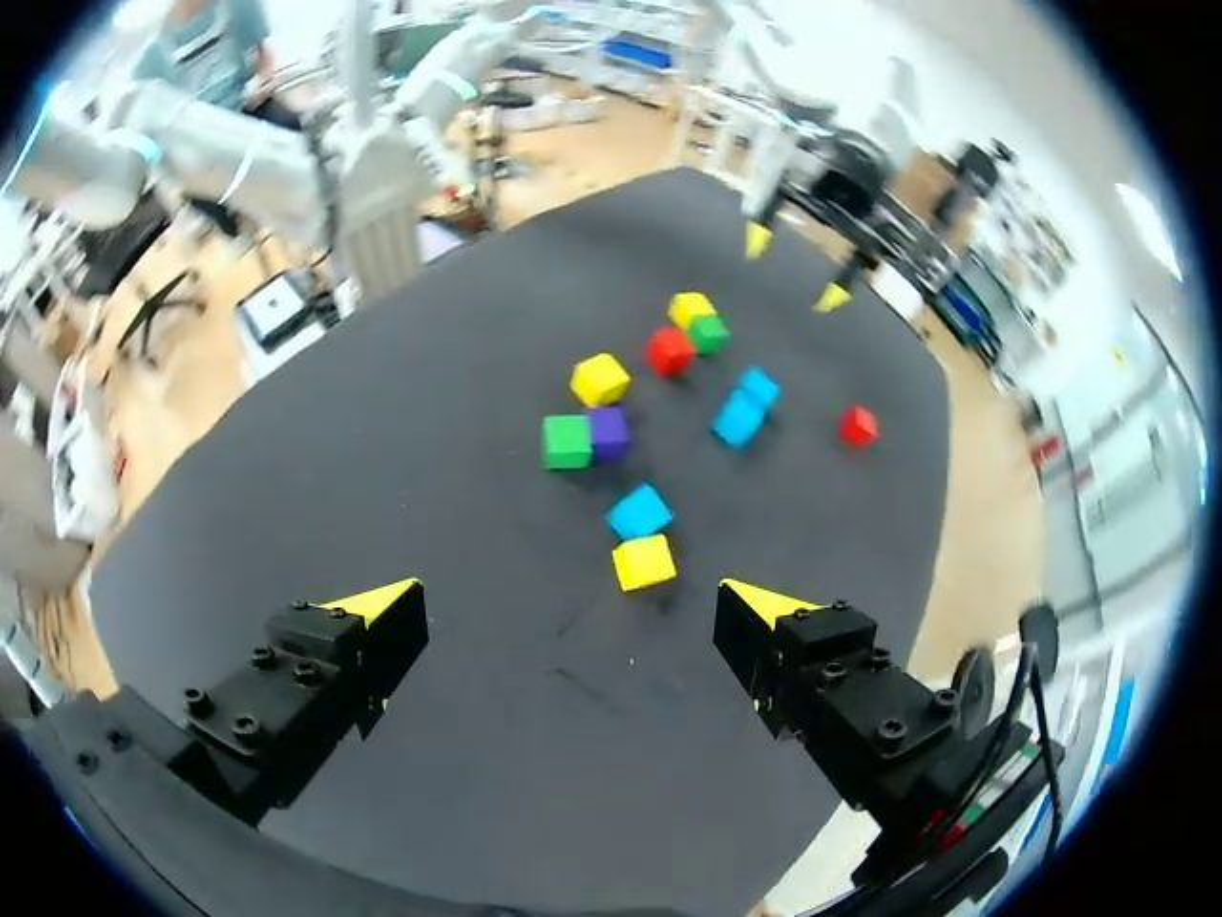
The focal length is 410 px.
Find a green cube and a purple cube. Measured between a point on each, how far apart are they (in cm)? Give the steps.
Green cube: at (566, 430), depth ≈ 29.2 cm
Purple cube: at (608, 425), depth ≈ 30.1 cm
Gap across the image ≈ 3.1 cm
Depth gap = 30.1 - 29.2 = 0.9 cm
Total distance = sqrt(gap across the image^2 + depth gap^2) = sqrt(3.1^2 + 0.9^2) = 3.2 cm
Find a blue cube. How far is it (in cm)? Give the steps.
Pixel: (642, 514)
Edges: (617, 532), (661, 499)
Apparent size = sqrt((661 - 617)^2 + (532 - 499)^2) = 55 px
True size ≈ 3.9 cm
Distance from the camera = focal length * true size / apparent size = 410 * 3.9 / 55 = 29.1 cm
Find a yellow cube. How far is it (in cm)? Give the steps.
Pixel: (642, 558)
Edges: (615, 569), (671, 555)
Apparent size = sqrt((671 - 615)^2 + (569 - 555)^2) = 58 px
True size ≈ 4.0 cm
Distance from the camera = focal length * true size / apparent size = 410 * 4.0 / 58 = 28.3 cm
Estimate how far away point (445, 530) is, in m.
0.273
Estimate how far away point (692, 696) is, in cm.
24.8
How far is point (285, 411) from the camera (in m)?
0.281
